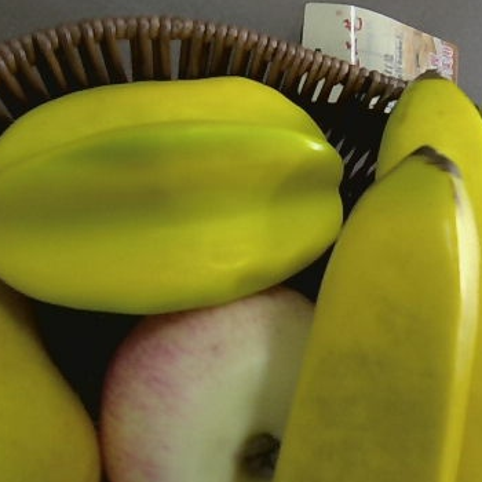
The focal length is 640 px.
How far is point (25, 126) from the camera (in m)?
0.168
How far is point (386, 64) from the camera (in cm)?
25.4
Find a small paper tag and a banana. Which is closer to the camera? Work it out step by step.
Small paper tag: at (351, 33), depth ≈ 25.0 cm
Banana: at (401, 328), depth ≈ 13.3 cm
Comparison: 13.3 < 25.0
Closer: banana
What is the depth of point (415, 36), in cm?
26.5
